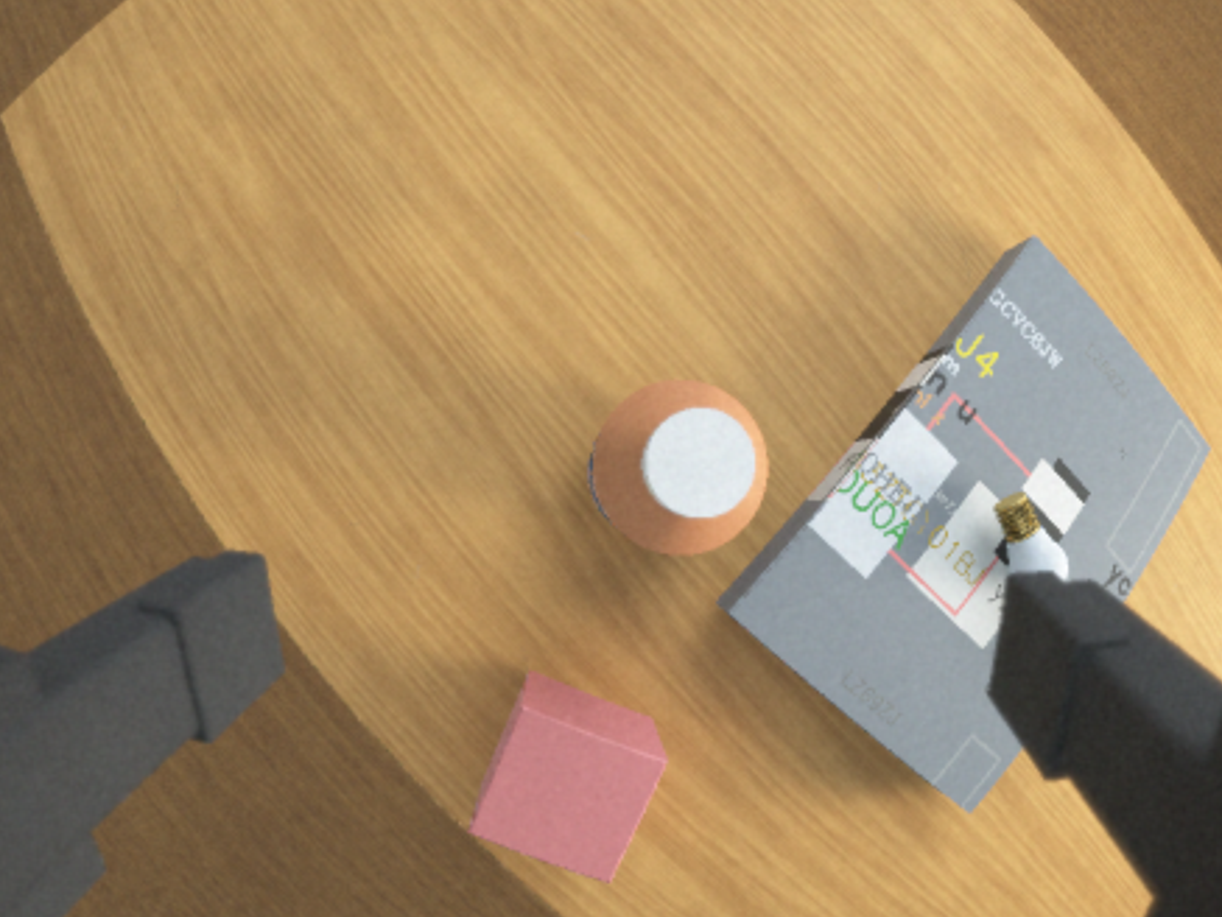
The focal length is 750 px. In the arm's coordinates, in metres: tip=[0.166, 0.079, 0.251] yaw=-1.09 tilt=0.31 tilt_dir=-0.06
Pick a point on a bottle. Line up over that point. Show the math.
Bottle: at (678, 468)
Where the gripper would land: (587, 540)
Error right in the image ~ 0.022 m
Error up in the image ~ 0.028 m
Image right, in the arm's axes = (cos(yaw), sin(yaw)) = (cos(-1.09), sin(-1.09)) = (0.462, -0.887)
Image up, in the arm's axes = (-sin(yaw), cos(yaw)) = (0.887, 0.462)
Move = error right * image right + error up * image up = 0.022 * (0.462, -0.887) + 0.028 * (0.887, 0.462) = (0.035, -0.007) m
Target = tip + move = (0.166, 0.079) + (0.035, -0.007) = (0.201, 0.072) m
Length of the move = sqrt(0.035**2 + (-0.007)**2) = 0.036 m
Already lined up (within 0.02 m)? 0.036 >= 0.02, so no
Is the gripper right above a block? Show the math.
Block: at (569, 778)
Where the gripper would land: (587, 540)
Error right in the image ~ -0.007 m
Error up in the image ~ -0.085 m
Image right, in the arm's axes = (cos(yaw), sin(yaw)) = (cos(-1.09), sin(-1.09)) = (0.462, -0.887)
Image up, in the arm's axes = (-sin(yaw), cos(yaw)) = (0.887, 0.462)
Move = error right * image right + error up * image up = -0.007 * (0.462, -0.887) + (-0.085) * (0.887, 0.462) = (-0.079, -0.033) m
Target = tip + move = (0.166, 0.079) + (-0.079, -0.033) = (0.087, 0.046) m
Length of the move = sqrt((-0.079)**2 + (-0.033)**2) = 0.086 m
Lined up (within 0.02 m)? 0.086 >= 0.02, so no
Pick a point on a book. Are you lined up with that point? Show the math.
Book: at (929, 526)
Where the gripper would land: (587, 540)
Error right in the image ~ 0.145 m
Error up in the image ~ 0.006 m
Image right, in the arm's axes = (cos(yaw), sin(yaw)) = (cos(-1.09), sin(-1.09)) = (0.462, -0.887)
Image up, in the arm's axes = (-sin(yaw), cos(yaw)) = (0.887, 0.462)
Move = error right * image right + error up * image up = 0.145 * (0.462, -0.887) + 0.006 * (0.887, 0.462) = (0.072, -0.126) m
Target = tip + move = (0.166, 0.079) + (0.072, -0.126) = (0.238, -0.047) m
Length of the move = sqrt(0.072**2 + (-0.126)**2) = 0.145 m
Lined up (within 0.02 m)? 0.145 >= 0.02, so no
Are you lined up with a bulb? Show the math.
Bulb: at (1027, 538)
Where the gripper would land: (587, 540)
Error right in the image ~ 0.183 m
Error up in the image ~ 0.000 m
Image right, in the arm's axes = (cos(yaw), sin(yaw)) = (cos(-1.09), sin(-1.09)) = (0.462, -0.887)
Image up, in the arm's axes = (-sin(yaw), cos(yaw)) = (0.887, 0.462)
Move = error right * image right + error up * image up = 0.183 * (0.462, -0.887) + 0.000 * (0.887, 0.462) = (0.085, -0.162) m
Target = tip + move = (0.166, 0.079) + (0.085, -0.162) = (0.251, -0.083) m
Length of the move = sqrt(0.085**2 + (-0.162)**2) = 0.183 m
Lined up (within 0.02 m)? 0.183 >= 0.02, so no
